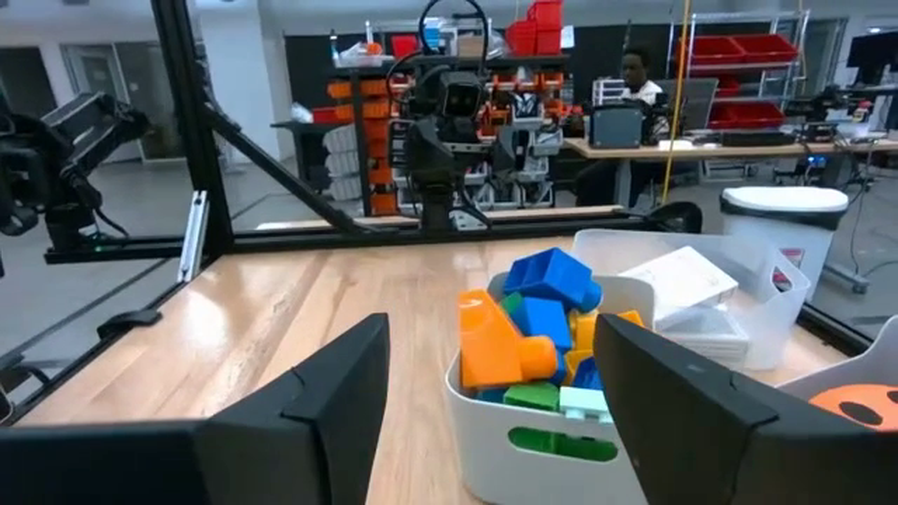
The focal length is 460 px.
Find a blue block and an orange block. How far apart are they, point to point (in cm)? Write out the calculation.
Blue block: pixel (540, 317), depth ≈ 30.7 cm
Orange block: pixel (507, 358), depth ≈ 27.7 cm
Difference in the image plane ≈ 3.3 cm
Depth difference = 30.7 − 27.7 = 3.0 cm
Total distance = √(difference in the image plane² + depth difference²) = √(3.3² + 3.0²) = 4.5 cm
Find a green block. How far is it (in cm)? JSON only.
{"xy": [535, 394], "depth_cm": 25.9}
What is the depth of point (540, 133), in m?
2.27
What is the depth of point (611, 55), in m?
4.48
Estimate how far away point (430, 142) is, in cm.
53.7
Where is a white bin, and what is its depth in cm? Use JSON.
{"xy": [787, 216], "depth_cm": 182.1}
